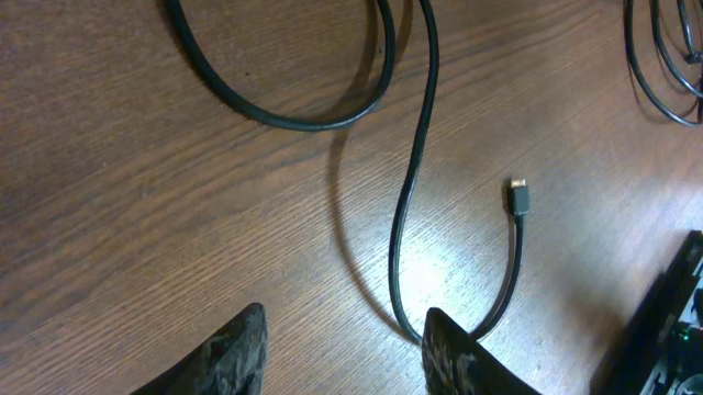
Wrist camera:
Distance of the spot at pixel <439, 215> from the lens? About 23.4 centimeters
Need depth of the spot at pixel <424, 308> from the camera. About 22.6 centimeters
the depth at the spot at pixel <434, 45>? About 22.9 centimeters
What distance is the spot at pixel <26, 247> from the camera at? About 12.9 centimeters
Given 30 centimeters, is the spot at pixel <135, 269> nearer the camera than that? Yes
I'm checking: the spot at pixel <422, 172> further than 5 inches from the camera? Yes
